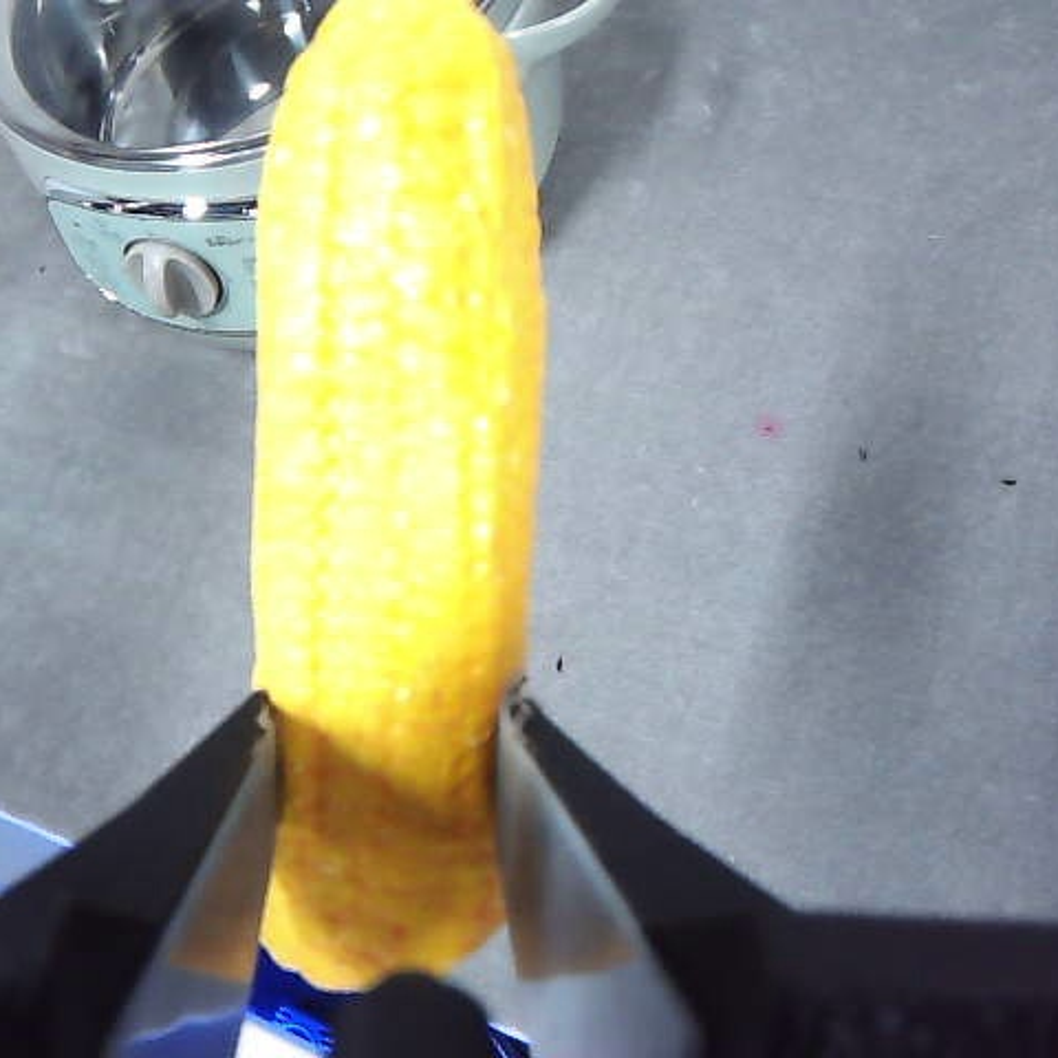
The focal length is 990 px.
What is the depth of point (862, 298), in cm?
42.5
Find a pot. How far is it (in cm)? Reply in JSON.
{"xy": [195, 212], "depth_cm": 36.5}
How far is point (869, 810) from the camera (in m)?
0.35
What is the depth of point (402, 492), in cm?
11.7
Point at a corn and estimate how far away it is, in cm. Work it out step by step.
Location: (402, 461)
Endpoints: (255, 492), (535, 498)
Apparent size = √((535 − 255)² + (498 − 492)²) = 280 px
Actual size ≈ 3.5 cm
Depth = focal length × actual size ÷ apparent size = 990 × 3.5 ÷ 280 = 12.4 cm
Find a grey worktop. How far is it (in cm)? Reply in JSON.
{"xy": [821, 483], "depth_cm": 39.7}
